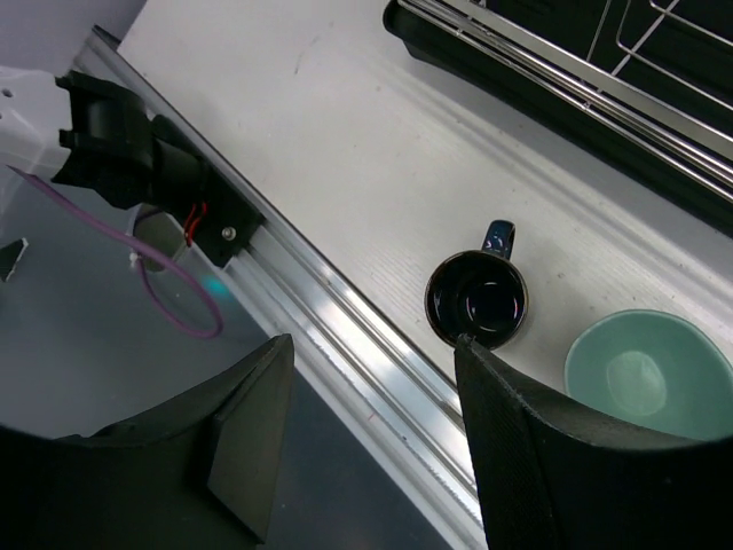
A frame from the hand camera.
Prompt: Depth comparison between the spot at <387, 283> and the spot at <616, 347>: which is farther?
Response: The spot at <387, 283>.

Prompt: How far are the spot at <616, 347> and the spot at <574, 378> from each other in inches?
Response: Approximately 1.9 inches.

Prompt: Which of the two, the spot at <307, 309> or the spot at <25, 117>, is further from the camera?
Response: The spot at <307, 309>.

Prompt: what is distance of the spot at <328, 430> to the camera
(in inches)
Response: Approximately 15.2 inches.

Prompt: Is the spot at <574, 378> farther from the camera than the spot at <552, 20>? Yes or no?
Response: No.

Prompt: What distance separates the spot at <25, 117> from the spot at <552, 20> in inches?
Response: Approximately 14.6 inches.

